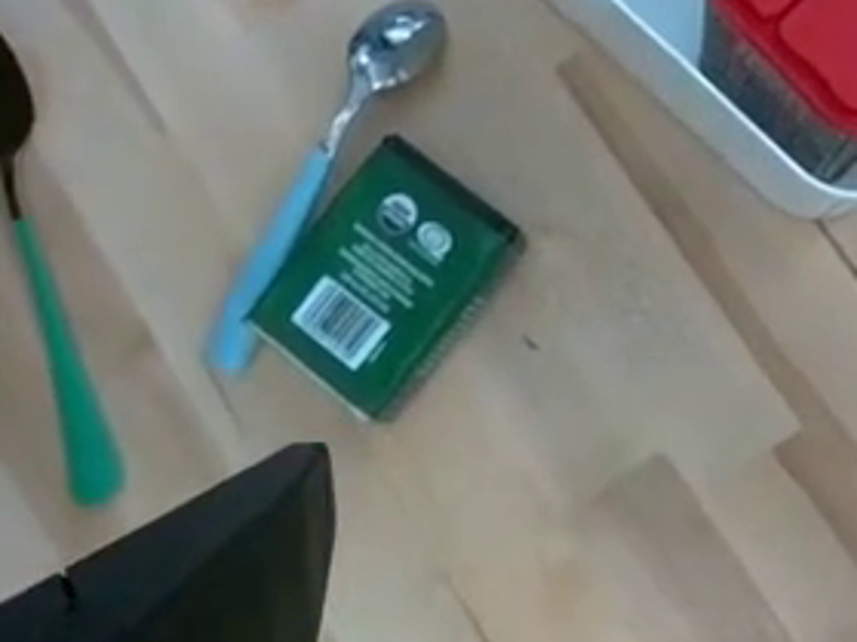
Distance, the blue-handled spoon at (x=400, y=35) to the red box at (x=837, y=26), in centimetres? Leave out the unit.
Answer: 16.7
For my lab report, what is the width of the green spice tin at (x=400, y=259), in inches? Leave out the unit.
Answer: 3.1
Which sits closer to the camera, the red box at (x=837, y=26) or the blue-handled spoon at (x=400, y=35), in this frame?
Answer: red box
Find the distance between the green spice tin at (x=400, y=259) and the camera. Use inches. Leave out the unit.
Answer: 13.0
